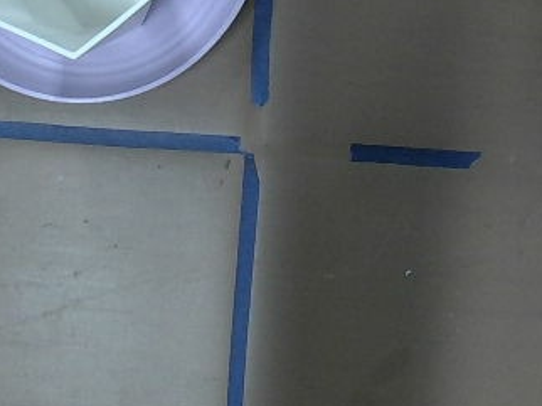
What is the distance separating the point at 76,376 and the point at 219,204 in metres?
0.140

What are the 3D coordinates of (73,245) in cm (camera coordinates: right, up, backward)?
(-11.8, -2.5, -46.1)

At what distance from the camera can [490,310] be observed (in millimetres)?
474

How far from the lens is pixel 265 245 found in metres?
0.464

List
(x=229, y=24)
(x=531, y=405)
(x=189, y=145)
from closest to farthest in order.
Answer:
(x=229, y=24) < (x=189, y=145) < (x=531, y=405)

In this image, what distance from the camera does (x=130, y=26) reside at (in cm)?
43.2

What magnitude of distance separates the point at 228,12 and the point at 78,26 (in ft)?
0.274

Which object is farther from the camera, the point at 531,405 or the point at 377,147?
the point at 531,405

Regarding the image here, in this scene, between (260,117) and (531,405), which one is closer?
(260,117)

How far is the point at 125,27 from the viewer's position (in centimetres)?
43.2

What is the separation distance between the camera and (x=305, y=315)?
1.547ft

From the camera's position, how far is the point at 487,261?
0.469 meters

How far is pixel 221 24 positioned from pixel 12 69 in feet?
0.391

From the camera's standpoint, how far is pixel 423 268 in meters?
0.468

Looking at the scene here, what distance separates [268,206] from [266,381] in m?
0.110

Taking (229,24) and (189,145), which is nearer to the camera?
(229,24)

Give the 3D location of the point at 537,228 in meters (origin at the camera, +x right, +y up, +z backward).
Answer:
(0.157, -0.015, -0.466)

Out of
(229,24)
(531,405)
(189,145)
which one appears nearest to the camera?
(229,24)

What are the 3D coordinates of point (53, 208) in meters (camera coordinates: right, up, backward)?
(-0.129, -0.003, -0.457)

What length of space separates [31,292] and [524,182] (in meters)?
0.300

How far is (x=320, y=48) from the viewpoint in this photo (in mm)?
445

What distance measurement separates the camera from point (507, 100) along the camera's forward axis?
0.453 m

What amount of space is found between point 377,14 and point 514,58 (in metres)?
0.081
